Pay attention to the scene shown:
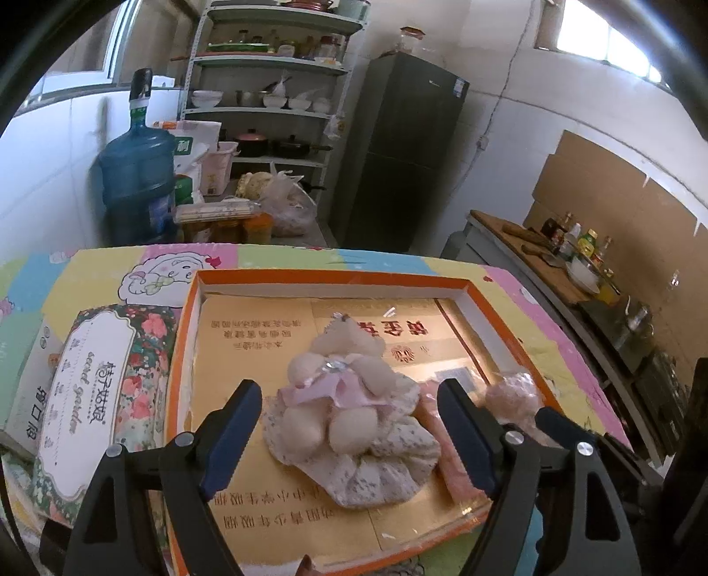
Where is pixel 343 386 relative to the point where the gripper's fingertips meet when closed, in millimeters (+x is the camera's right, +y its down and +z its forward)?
(-4, 5, 7)

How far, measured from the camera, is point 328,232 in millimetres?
2013

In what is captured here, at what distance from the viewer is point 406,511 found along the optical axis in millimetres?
134

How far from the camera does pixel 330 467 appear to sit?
0.126 m

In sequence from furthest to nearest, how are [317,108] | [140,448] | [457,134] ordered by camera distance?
1. [457,134]
2. [317,108]
3. [140,448]

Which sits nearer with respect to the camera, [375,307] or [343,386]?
[343,386]

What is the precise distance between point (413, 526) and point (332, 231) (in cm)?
202.5

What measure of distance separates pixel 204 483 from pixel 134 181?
85.1cm

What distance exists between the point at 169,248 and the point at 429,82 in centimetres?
170.6

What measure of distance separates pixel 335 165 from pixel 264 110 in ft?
2.280

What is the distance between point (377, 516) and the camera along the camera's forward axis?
0.421ft

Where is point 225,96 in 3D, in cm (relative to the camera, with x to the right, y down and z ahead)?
(-79.3, -135.3, 118.2)

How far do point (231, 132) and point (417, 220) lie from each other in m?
1.494

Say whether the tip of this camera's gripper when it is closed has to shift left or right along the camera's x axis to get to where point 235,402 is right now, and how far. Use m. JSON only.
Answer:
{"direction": "left", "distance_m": 0.043}

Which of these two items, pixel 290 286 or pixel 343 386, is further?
pixel 290 286

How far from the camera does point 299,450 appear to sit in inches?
4.89

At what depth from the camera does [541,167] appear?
3.539 ft

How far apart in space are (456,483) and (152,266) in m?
0.342

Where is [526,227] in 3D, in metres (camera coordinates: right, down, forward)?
(0.982, -0.464, 1.245)

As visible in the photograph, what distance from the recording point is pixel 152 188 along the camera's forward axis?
57.6cm

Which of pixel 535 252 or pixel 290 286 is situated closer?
pixel 290 286

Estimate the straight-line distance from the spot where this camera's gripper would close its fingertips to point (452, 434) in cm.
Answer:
5.6

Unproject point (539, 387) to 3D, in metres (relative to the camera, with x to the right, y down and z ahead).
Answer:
(0.179, 0.073, 0.206)

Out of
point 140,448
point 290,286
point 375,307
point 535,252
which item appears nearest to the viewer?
point 140,448

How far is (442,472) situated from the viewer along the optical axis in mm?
149

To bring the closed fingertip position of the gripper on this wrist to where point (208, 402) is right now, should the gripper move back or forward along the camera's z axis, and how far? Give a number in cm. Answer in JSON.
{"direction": "forward", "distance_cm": 2.6}

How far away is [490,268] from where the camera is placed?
0.443 metres
